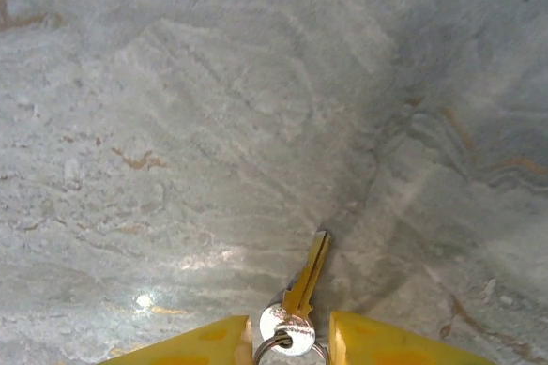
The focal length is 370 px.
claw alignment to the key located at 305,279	0.1 inches right / 0.4 inches up
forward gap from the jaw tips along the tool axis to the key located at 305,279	0.3 inches
